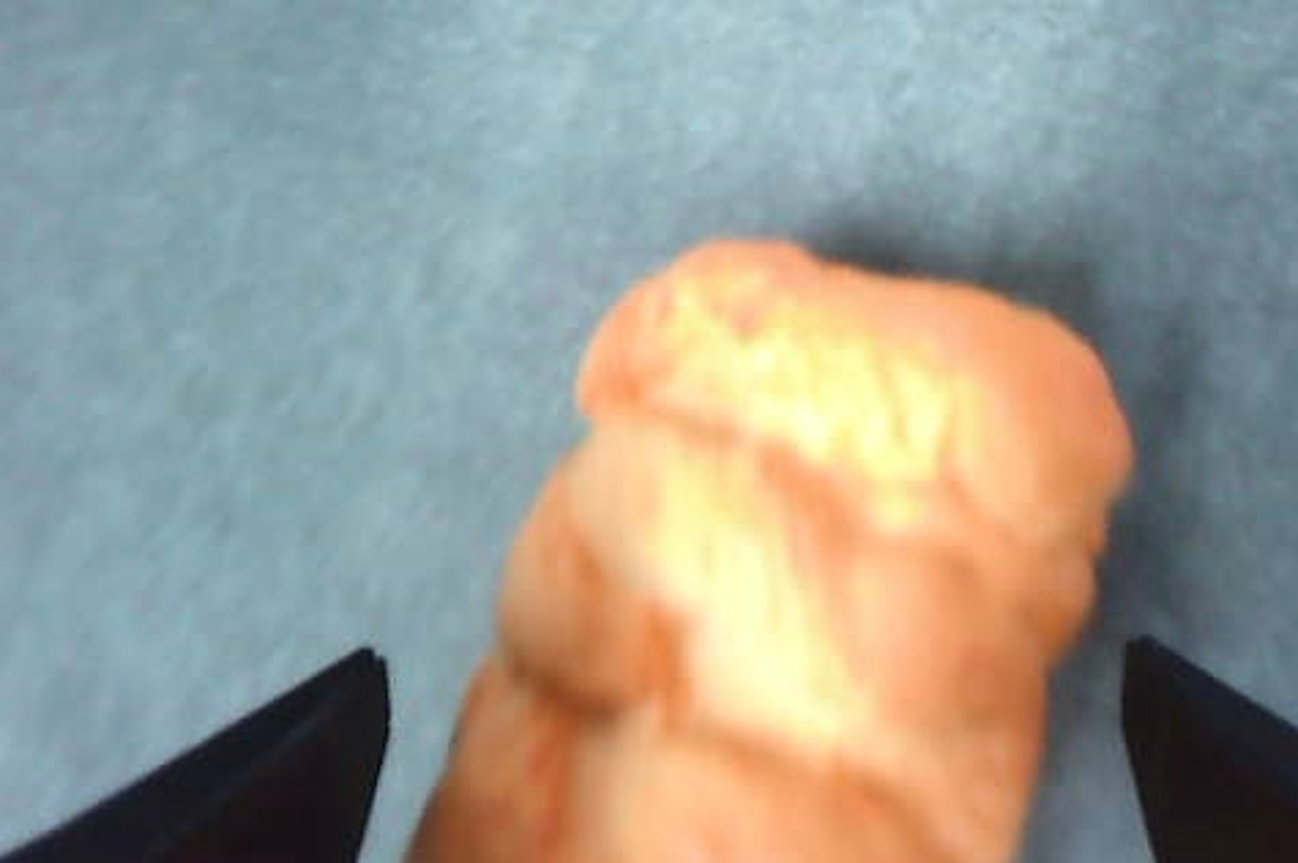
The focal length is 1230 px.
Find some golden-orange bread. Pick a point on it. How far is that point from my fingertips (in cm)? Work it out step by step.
Where the fingertips would meet: at (763, 685), depth ~ 12.3 cm
Golden-orange bread: at (728, 809), depth ~ 10.6 cm
Ahead = object depth - fingertip depth = 10.6 - 12.3 = -1.7 cm
Right of the fingertips ~ -0.3 cm
Down from the fingertips ~ 0.7 cm
Straight-line distance = sqrt(ahead**2 + right**2 + down**2) = sqrt((-1.7)**2 + (-0.3)**2 + 0.7**2) = 1.9 cm
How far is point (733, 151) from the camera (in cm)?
15.8
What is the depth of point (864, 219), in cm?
15.5
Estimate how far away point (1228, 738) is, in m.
0.099
